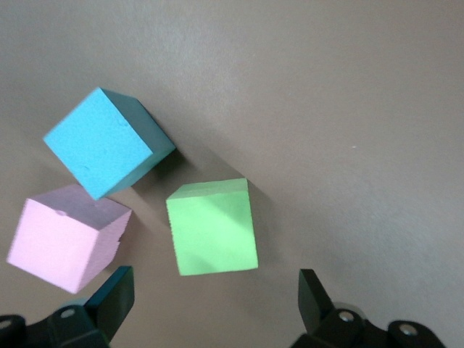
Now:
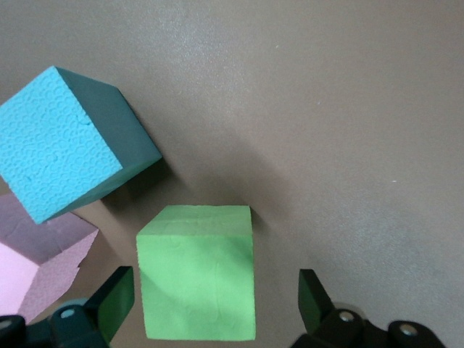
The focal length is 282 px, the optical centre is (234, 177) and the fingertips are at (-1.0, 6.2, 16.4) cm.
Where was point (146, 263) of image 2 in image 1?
[174, 219]
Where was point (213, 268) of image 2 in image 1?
[222, 217]
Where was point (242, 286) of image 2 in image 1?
[244, 228]
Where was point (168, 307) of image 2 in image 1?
[193, 249]
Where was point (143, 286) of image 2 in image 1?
[174, 236]
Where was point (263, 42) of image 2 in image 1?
[243, 52]
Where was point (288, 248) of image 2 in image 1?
[279, 207]
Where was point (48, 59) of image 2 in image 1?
[82, 82]
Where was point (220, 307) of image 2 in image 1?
[230, 246]
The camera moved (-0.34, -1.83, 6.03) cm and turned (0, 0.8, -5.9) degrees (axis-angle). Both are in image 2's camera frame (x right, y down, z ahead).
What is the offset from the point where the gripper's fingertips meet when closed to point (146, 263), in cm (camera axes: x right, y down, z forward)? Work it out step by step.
In image 1: (174, 219)
Lens distortion: small
Without the rotation = (174, 219) rotated by (0, -0.8, 5.9) degrees = (166, 213)
Parallax in y = 213 − 263 = -50 px
Pixels from centre = 213 − 177 = 36 px
Depth = (focal length × move down − pixels from centre × move ahead) ÷ parallax = (282 × (-1.83) − 36 × 6.03) ÷ (-50) = (-516.06 − 217.08) ÷ (-50) = -733.14 ÷ (-50) = 14.7 cm
Right of the camera = (x − centre x) × depth ÷ focal length = (146 − 234) × 14.7 ÷ 282 = -4.6 cm
Down from the camera = (y − centre y) × depth ÷ focal length = (263 − 177) × 14.7 ÷ 282 = 4.5 cm
From the fingertips = (right, down, depth) − fingertips = (-4.6, 4.5, 14.7) − (-1.0, 6.2, 16.4) = (-3.6, -1.7, -1.7) cm
Between the fingers? no
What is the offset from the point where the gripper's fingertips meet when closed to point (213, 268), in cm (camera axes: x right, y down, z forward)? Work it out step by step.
In image 1: (222, 217)
Lens distortion: small
Without the rotation = (222, 217) rotated by (0, -0.8, 5.9) degrees = (214, 215)
Parallax in y = 215 − 268 = -53 px
Pixels from centre = 215 − 177 = 38 px
Depth = (focal length × move down − pixels from centre × move ahead) ÷ parallax = (282 × (-1.83) − 38 × 6.03) ÷ (-53) = (-516.06 − 229.14) ÷ (-53) = -745.2 ÷ (-53) = 14.1 cm
Right of the camera = (x − centre x) × depth ÷ focal length = (213 − 234) × 14.1 ÷ 282 = -1.0 cm
Down from the camera = (y − centre y) × depth ÷ focal length = (268 − 177) × 14.1 ÷ 282 = 4.5 cm
From the fingertips = (right, down, depth) − fingertips = (-1.0, 4.5, 14.1) − (-1.0, 6.2, 16.4) = (0.0, -1.7, -2.3) cm
Between the fingers? no
